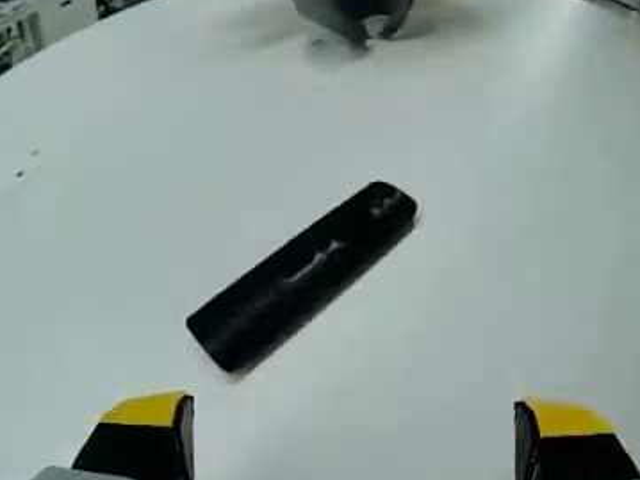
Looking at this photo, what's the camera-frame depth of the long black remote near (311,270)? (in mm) 195mm
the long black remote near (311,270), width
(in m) 0.038m
